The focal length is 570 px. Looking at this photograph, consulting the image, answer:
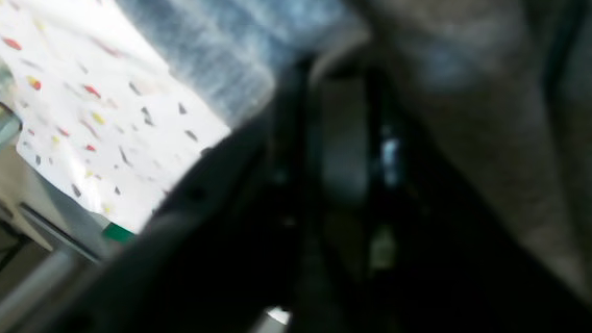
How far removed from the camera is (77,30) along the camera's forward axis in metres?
0.243

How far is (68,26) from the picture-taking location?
247mm

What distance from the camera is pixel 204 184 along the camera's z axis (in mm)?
90

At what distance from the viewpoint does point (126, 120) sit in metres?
0.295

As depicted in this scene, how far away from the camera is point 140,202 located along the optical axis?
0.390 m

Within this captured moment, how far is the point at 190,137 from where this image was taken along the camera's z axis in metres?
0.260

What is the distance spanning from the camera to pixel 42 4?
24.4 centimetres

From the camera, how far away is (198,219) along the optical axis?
0.083 meters
